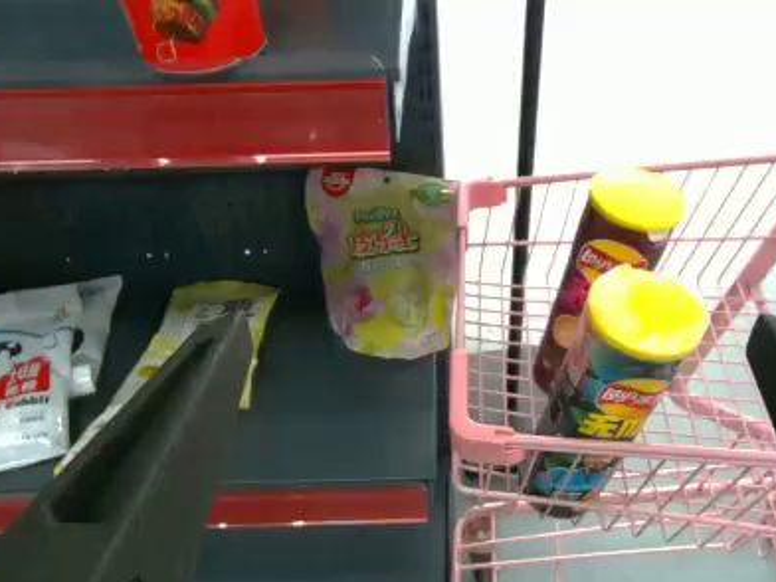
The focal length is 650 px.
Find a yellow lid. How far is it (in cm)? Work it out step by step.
Location: (650, 317)
Opposite edges: (588, 294), (701, 337)
Size in the image = √((701 − 588)² + (337 − 294)²) = 121 px
Physical size ≈ 6.6 cm
Distance from the camera = focal length × physical size / size in the image = 650 × 6.6 / 121 = 35.5 cm
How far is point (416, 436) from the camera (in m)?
0.694
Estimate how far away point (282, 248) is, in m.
0.797
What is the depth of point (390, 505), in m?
0.663
